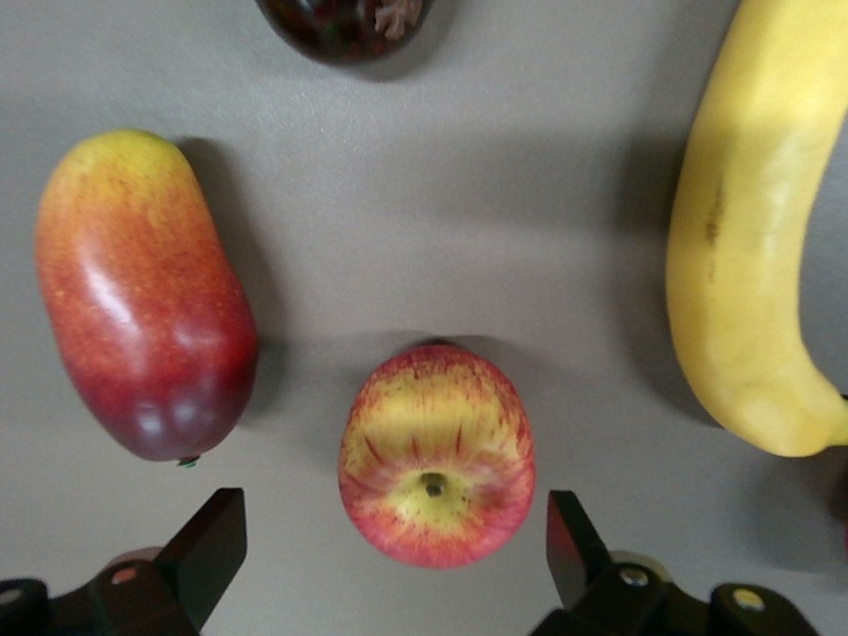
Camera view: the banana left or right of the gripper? Right.
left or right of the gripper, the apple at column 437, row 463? Right.
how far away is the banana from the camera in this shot 6 in.
